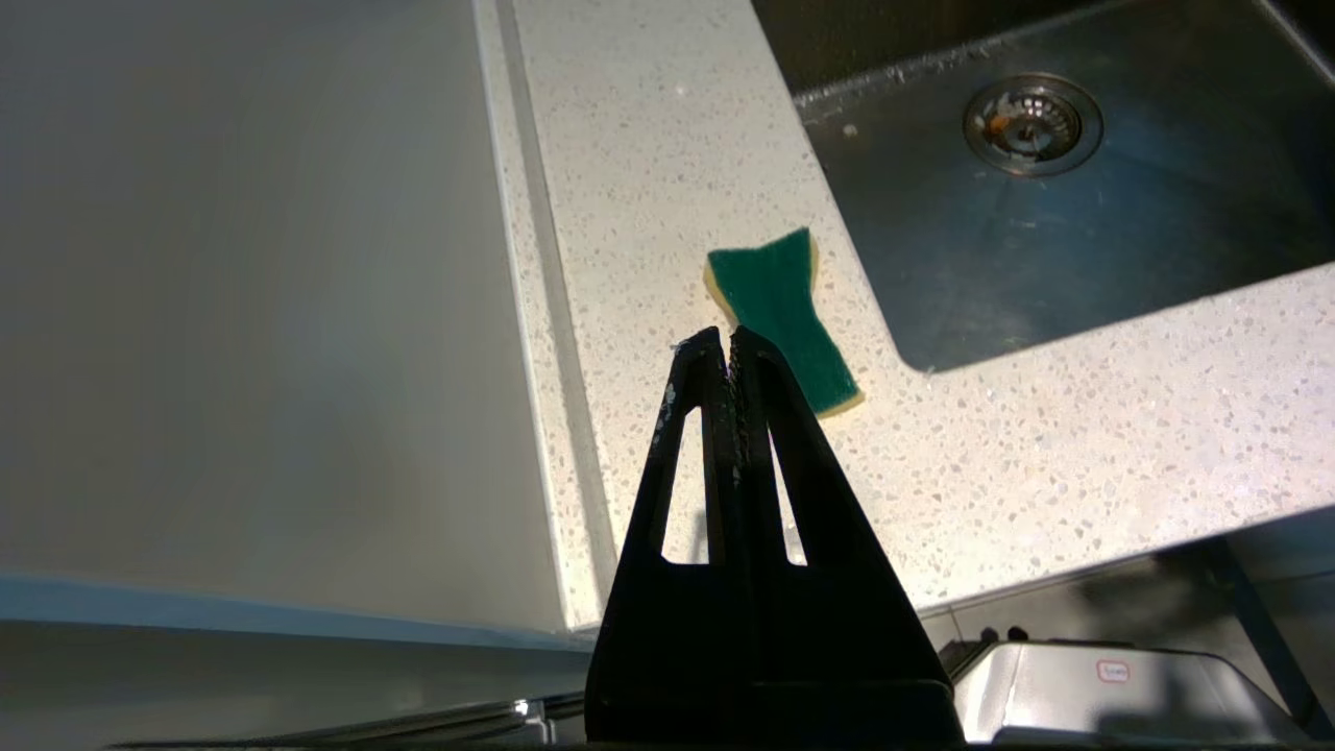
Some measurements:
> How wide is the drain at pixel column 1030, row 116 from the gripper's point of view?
9.8 centimetres
